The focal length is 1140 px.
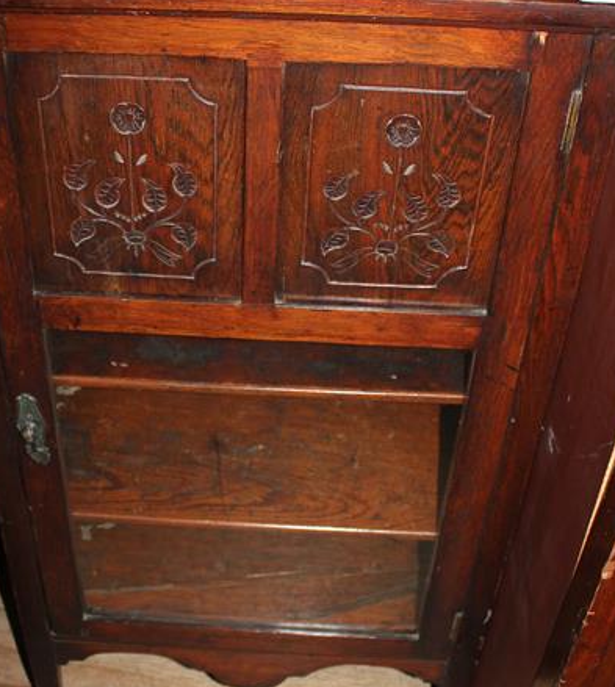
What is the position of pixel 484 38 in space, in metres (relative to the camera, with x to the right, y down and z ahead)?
(0.13, -0.22, 0.84)

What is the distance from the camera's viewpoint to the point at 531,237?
97 cm

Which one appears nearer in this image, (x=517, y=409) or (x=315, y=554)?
(x=517, y=409)

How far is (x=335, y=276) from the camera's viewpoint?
102 cm

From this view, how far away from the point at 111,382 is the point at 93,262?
166mm

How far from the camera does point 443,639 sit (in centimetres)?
137

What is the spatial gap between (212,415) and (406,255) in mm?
507

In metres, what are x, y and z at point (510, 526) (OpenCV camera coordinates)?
(0.21, 0.19, 1.23)

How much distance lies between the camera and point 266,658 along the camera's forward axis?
142cm

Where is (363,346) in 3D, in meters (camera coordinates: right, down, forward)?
(0.06, 0.00, 1.20)

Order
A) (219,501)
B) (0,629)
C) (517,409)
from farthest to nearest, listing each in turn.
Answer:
(0,629) → (219,501) → (517,409)

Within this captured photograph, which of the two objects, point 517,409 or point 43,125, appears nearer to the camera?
point 43,125

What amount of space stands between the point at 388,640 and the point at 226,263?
0.60 meters

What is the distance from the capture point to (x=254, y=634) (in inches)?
54.9

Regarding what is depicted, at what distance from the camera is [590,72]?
0.85 m

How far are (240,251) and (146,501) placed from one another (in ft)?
1.47

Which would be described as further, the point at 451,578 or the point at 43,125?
the point at 451,578

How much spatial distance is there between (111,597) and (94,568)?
5 centimetres

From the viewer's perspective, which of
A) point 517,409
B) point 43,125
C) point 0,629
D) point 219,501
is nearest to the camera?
point 43,125

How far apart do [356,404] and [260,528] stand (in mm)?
216

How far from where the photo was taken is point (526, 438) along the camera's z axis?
44.5 inches

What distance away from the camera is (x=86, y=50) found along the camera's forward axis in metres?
0.86

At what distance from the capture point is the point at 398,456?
141 centimetres
